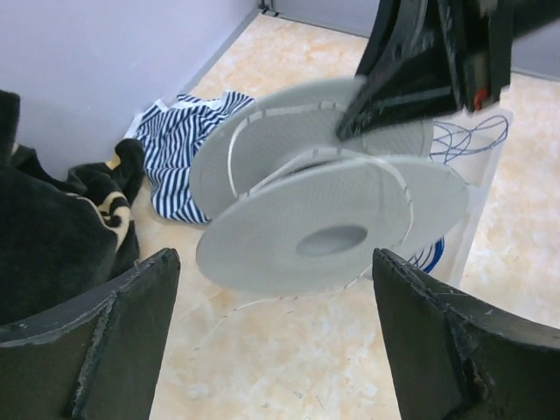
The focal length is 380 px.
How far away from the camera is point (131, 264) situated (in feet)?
1.552

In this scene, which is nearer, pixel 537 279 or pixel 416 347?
pixel 416 347

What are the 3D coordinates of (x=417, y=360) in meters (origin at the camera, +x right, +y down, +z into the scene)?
(0.037, 0.040, 0.102)

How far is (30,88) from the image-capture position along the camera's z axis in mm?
467

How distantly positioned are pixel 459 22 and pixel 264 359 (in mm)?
378

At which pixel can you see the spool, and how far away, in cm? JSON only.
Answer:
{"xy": [326, 223], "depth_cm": 24.5}

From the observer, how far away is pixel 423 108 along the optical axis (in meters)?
0.241

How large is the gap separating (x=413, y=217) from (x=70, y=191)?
434mm

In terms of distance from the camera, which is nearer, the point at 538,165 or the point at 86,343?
the point at 86,343

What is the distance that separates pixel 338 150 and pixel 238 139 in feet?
0.243

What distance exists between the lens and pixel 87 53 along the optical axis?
520 mm

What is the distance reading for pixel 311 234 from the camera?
0.843 feet

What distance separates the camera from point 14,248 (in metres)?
0.323

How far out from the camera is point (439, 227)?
10.95 inches

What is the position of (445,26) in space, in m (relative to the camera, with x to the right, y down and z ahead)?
(0.080, -0.088, 0.182)

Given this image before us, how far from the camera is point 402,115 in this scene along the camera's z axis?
9.69 inches

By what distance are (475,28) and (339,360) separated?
0.353 m

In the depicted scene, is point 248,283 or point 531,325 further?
point 248,283
